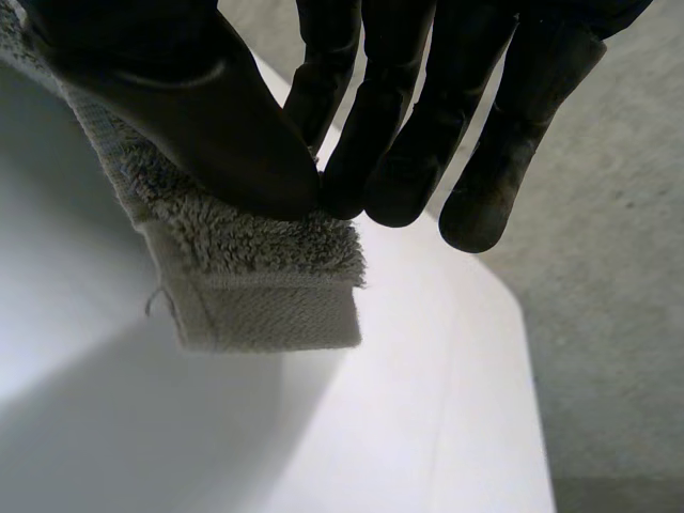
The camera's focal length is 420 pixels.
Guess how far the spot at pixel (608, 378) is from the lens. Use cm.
69.3 centimeters

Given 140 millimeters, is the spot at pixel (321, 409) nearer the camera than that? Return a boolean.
false

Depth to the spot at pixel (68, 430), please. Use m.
0.160 meters

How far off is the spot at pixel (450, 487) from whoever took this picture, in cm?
27.8 centimeters

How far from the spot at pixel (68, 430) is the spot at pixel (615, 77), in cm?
68.1 centimeters

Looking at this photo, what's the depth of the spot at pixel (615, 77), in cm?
55.1 centimeters

